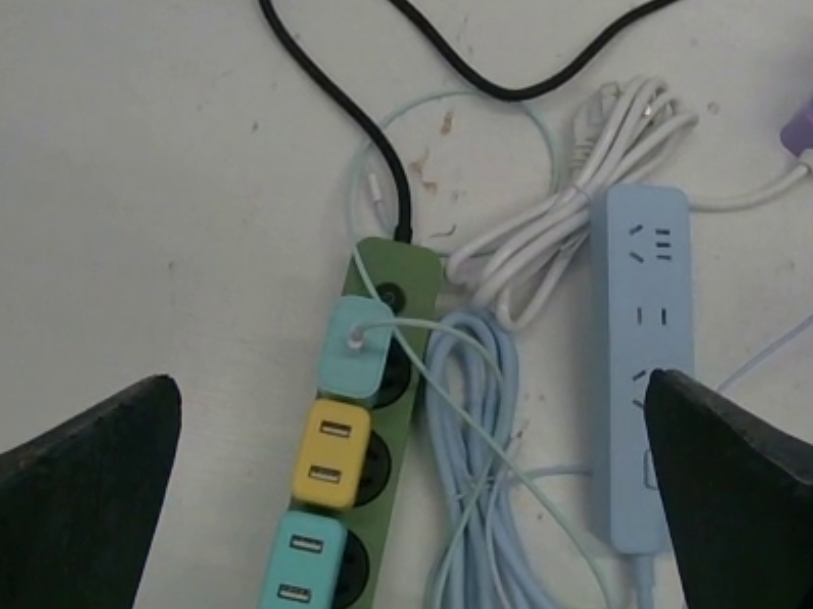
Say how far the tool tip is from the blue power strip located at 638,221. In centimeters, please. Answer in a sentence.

The distance separating the blue power strip located at 638,221 from the fingertips is 26.3 cm.

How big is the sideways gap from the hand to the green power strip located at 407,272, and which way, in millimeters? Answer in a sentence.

To line the gripper up with the green power strip located at 407,272, it needs to move 16 mm left.

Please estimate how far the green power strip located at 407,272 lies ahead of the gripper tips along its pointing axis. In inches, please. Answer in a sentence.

Moving straight along its axis, the tool tip reaches the level of the green power strip located at 407,272 after 6.9 in.

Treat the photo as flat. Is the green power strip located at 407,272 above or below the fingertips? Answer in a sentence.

The green power strip located at 407,272 appears above the fingertips in the photo.

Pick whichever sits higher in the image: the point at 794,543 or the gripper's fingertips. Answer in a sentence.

In the image, the gripper's fingertips appear higher than the point at 794,543.

